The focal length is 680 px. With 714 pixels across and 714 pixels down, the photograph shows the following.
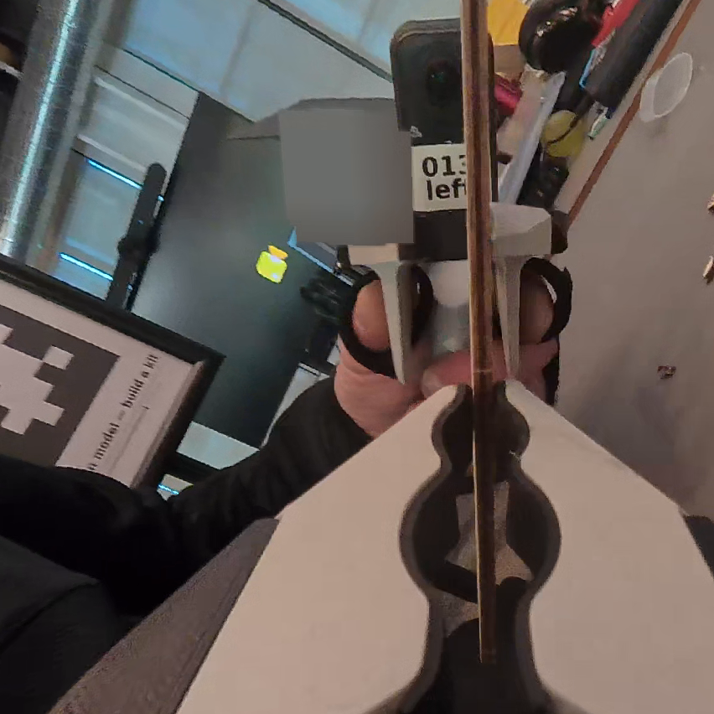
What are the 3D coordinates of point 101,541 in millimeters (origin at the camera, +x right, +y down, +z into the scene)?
(-140, 109, 408)

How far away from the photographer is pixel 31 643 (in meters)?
0.28

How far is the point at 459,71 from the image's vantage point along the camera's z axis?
12.17 inches

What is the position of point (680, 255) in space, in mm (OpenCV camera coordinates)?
(172, -53, 341)

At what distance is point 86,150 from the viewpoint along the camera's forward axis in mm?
5140

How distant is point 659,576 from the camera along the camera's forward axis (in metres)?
0.08

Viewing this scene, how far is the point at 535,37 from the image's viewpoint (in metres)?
0.77

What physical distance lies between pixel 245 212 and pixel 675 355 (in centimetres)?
370.8

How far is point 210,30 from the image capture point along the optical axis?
505.0 centimetres

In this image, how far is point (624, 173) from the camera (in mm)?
508

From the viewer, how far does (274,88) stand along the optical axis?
16.713 feet

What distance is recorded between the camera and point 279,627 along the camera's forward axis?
0.08m

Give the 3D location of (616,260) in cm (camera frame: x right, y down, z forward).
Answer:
(17.4, -6.2, 43.4)
